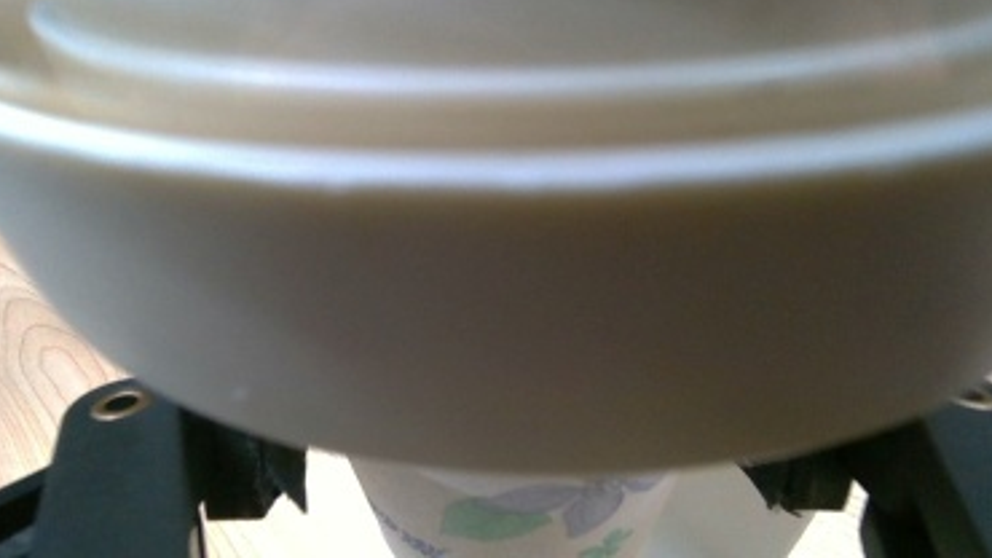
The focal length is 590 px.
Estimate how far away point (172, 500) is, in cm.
5.6
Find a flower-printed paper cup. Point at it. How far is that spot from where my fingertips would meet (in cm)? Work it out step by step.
Where the fingertips would meet: at (500, 269), depth ≈ 11.2 cm
Flower-printed paper cup: at (454, 513), depth ≈ 7.6 cm
Ahead = object depth - fingertip depth = 7.6 - 11.2 = -3.6 cm
Right of the fingertips ≈ -0.9 cm
Down from the fingertips ≈ 3.0 cm
Distance = sqrt(ahead^2 + right^2 + down^2) = sqrt((-3.6)^2 + (-0.9)^2 + 3.0^2) = 4.8 cm
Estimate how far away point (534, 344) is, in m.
0.053
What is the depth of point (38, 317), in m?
0.274
